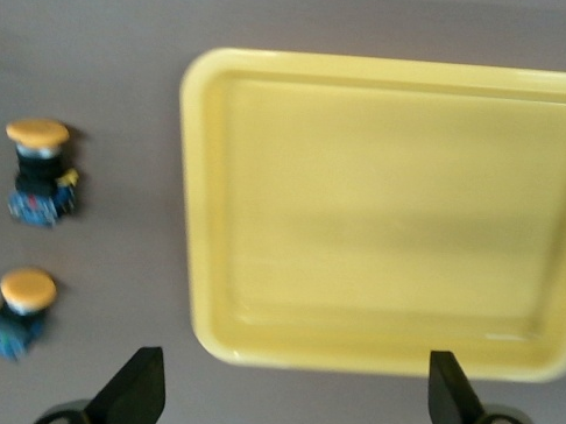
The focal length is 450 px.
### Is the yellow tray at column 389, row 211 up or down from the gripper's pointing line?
To aim directly at the yellow tray at column 389, row 211, the end effector must shift, in its own frame, up.

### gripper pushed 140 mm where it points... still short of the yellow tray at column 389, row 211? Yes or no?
yes

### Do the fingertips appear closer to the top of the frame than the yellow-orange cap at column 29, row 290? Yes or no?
No.

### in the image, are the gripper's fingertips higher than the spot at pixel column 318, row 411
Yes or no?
Yes.

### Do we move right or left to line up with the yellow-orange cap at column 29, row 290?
Left, I think.

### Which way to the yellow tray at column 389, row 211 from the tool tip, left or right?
Looks like right.

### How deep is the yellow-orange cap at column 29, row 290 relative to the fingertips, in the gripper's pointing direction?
21.6 cm ahead.

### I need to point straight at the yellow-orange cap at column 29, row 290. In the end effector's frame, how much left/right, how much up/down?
You'd move 24.5 cm to the left and 4.6 cm down.

